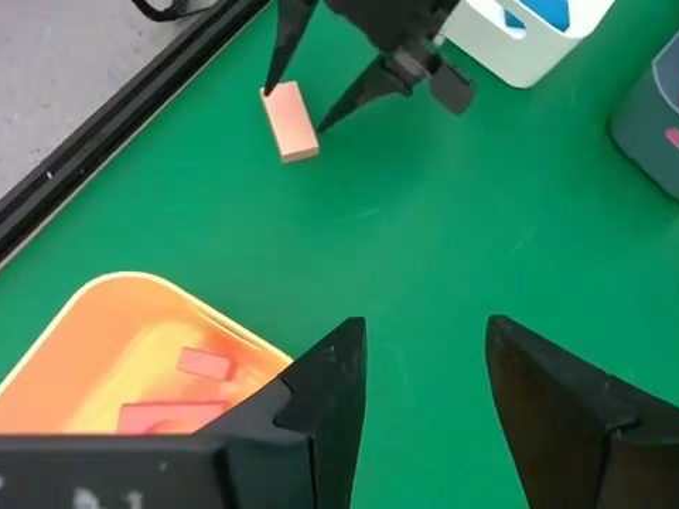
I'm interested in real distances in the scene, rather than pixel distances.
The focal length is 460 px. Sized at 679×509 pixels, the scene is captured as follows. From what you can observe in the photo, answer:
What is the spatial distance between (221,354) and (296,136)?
17.1 cm

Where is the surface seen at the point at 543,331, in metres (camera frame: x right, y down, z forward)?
(0.165, 0.062, 0.355)

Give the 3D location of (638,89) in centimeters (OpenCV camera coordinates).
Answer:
(25.0, -13.8, 35.9)

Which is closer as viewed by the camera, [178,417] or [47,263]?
[178,417]

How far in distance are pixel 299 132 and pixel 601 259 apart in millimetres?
276

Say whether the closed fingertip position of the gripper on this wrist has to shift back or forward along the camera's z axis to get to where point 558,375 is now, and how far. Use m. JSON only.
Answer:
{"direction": "back", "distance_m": 0.039}

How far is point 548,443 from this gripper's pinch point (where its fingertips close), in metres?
0.041

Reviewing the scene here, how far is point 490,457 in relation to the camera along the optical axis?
0.328 m

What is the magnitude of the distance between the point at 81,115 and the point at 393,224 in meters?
1.198

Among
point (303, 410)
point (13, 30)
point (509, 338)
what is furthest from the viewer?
point (13, 30)

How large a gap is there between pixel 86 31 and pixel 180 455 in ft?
5.179

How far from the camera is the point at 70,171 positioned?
1.082 feet

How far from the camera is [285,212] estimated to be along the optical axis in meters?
0.358

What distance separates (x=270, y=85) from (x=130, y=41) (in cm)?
122.7

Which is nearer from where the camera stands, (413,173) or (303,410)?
(303,410)

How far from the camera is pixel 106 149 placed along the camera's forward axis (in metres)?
0.349

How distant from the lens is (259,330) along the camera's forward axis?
0.334 m

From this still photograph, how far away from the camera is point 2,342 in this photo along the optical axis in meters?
0.316

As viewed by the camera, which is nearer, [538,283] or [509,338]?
[509,338]

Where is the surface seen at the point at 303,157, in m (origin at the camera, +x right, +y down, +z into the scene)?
(-0.028, -0.077, 0.369)

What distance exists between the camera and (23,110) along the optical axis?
1.250 meters

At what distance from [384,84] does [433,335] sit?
0.610 ft

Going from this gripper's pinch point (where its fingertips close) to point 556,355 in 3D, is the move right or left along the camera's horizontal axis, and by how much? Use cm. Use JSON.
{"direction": "right", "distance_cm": 1.8}

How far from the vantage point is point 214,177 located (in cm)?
35.8

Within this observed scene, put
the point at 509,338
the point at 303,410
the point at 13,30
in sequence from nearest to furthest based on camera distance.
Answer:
the point at 303,410
the point at 509,338
the point at 13,30

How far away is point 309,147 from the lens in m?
0.359

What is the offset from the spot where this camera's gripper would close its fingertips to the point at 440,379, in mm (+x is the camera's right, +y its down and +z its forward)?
(56, 74, 231)
